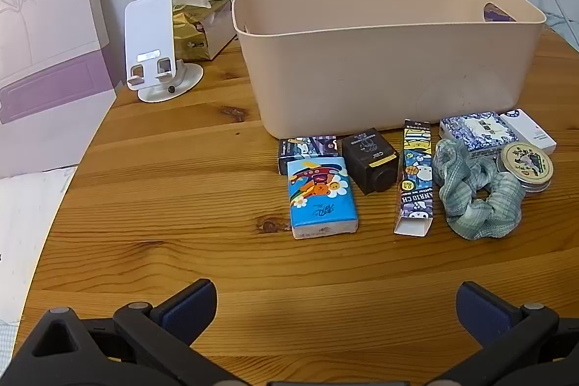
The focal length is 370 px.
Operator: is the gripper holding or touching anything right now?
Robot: no, the gripper is open and isn't holding anything.
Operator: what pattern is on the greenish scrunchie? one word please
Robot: plaid
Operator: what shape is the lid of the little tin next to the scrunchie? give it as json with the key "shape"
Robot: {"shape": "round"}
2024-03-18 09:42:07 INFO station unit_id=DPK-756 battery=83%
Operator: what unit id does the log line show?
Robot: the unit id in the log line is DPK-756.
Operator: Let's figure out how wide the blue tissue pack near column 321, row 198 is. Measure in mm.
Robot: 46 millimetres
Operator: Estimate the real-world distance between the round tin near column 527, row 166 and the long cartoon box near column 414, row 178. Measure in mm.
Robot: 104 millimetres
